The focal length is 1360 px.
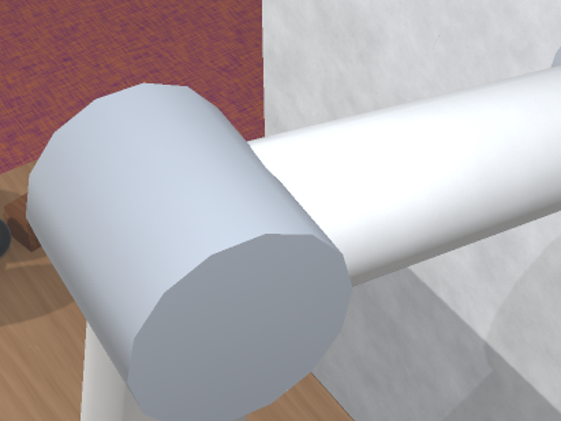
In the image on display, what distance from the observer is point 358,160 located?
1.423 feet

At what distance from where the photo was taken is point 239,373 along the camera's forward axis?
1.296ft

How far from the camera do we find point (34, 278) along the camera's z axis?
4.124ft

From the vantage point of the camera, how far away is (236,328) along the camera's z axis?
15.04 inches

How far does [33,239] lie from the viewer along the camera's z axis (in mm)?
1276

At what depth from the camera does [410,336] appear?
4.784 feet

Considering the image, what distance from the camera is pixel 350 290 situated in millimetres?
397

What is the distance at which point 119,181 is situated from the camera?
15.23 inches
